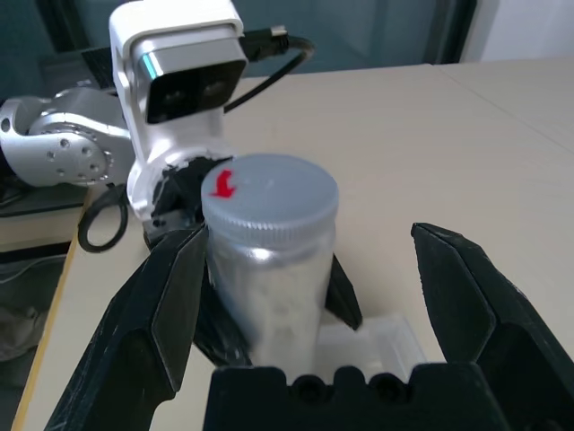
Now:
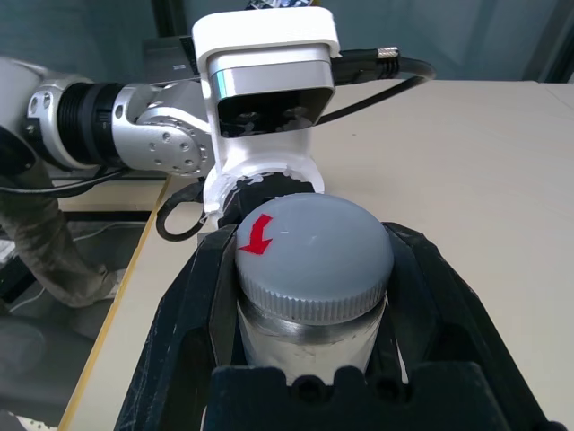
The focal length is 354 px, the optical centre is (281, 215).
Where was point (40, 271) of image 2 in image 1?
out of view
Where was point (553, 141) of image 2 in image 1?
[453, 113]
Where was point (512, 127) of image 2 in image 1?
[417, 104]
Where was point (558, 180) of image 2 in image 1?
[461, 146]
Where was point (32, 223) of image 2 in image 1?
out of view
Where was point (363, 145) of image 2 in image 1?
[286, 137]
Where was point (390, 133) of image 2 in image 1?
[310, 123]
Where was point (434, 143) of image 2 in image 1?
[351, 127]
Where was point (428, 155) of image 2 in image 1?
[347, 139]
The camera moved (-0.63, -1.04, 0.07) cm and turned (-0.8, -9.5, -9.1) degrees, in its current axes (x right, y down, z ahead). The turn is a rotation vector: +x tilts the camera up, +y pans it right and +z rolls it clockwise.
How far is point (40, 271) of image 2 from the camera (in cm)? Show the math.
In image 1: out of view, so can't triangulate
Estimated depth ≈ 78.9 cm
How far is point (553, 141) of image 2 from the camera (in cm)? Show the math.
In image 1: (453, 113)
Lens distortion: small
With the camera's turn undone = (453, 113) rotated by (0.8, 9.5, 9.1) degrees = (550, 133)
Parallax in y = 133 - 141 = -8 px, too small to triangulate
Estimated depth ≈ 46.0 cm
